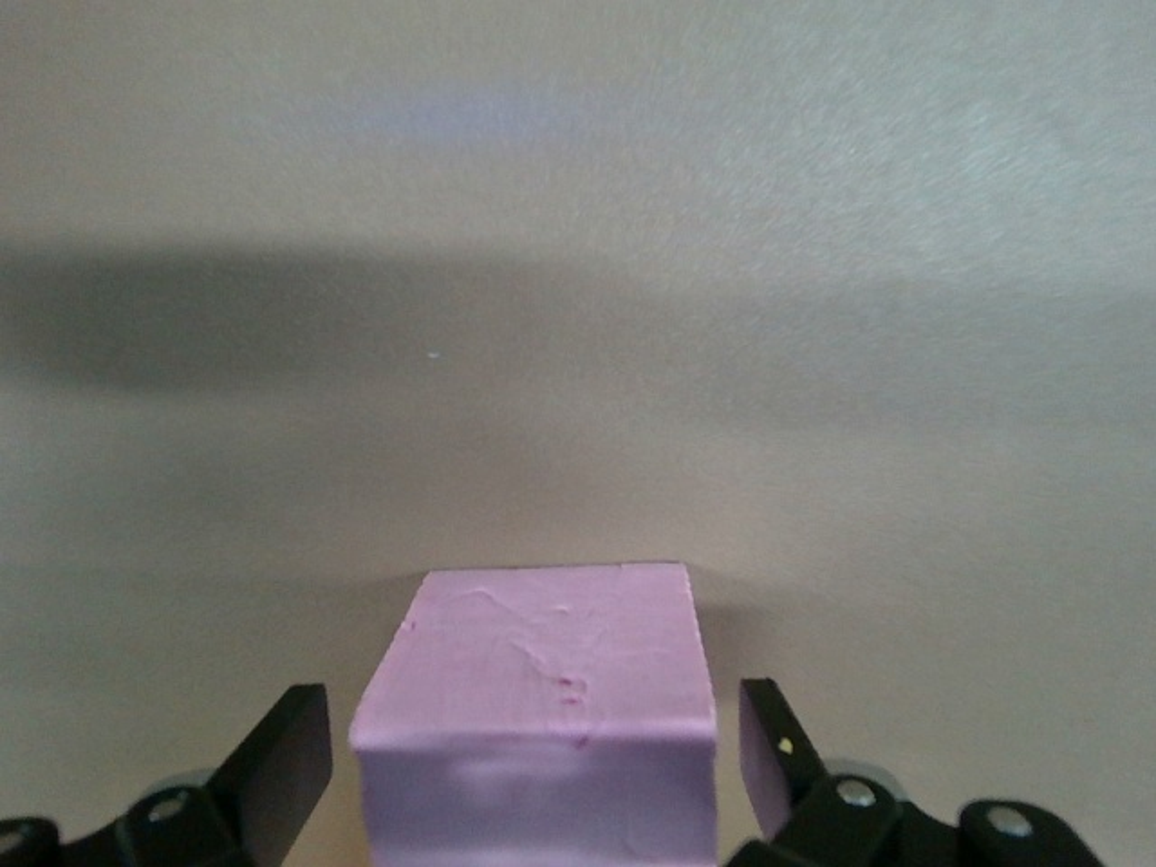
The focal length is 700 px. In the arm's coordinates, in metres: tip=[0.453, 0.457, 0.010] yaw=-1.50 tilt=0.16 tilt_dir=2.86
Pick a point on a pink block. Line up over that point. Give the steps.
Pink block: pixel (533, 714)
Going straight down, the gripper lands at: (542, 656)
Gap right in the picture ≈ 0.005 m
Gap up in the picture ≈ 0.027 m, after correcting for the viewing angle (in raw pixels, the point is below the landing spot)
Picture right, in the arm's axes = (cos(yaw), sin(yaw)) = (cos(-1.50), sin(-1.50)) = (0.071, -0.997)
Picture up, in the arm's axes = (-sin(yaw), cos(yaw)) = (0.997, 0.071)
Move = gap right × picture right + gap up × picture up = 0.005 × (0.071, -0.997) + 0.027 × (0.997, 0.071) = (0.027, -0.003) m
Goal = tip + move = (0.453, 0.457) + (0.027, -0.003) = (0.480, 0.454) m
Distance to move = √(0.027² + (-0.003)²) = 0.027 m
Lined up already (within 0.02 m)? 0.027 ≥ 0.02, so no
